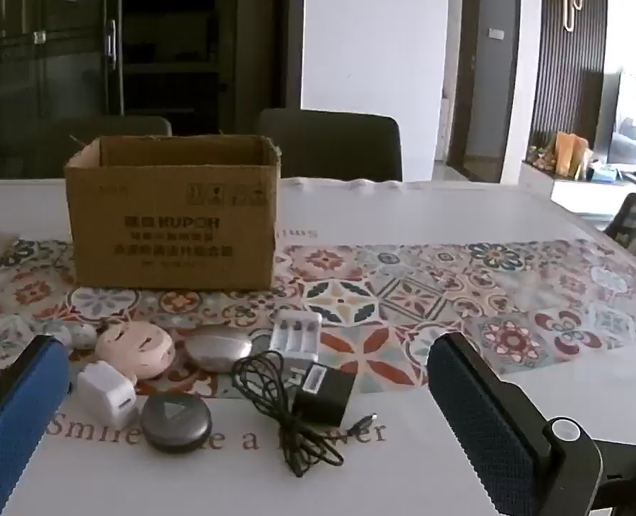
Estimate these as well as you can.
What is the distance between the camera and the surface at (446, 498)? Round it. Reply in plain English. The z-distance from the camera to the surface at (446, 498) is 0.28 meters.
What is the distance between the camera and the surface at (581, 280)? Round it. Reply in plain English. The z-distance from the camera to the surface at (581, 280) is 0.58 meters.
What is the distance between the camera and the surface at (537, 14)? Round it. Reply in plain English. The z-distance from the camera to the surface at (537, 14) is 2.30 meters.
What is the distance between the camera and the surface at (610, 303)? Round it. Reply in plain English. The z-distance from the camera to the surface at (610, 303) is 0.52 meters.
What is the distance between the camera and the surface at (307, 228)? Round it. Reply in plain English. The z-distance from the camera to the surface at (307, 228) is 0.67 meters.
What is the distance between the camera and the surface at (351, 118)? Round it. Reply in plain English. The z-distance from the camera to the surface at (351, 118) is 1.03 meters.
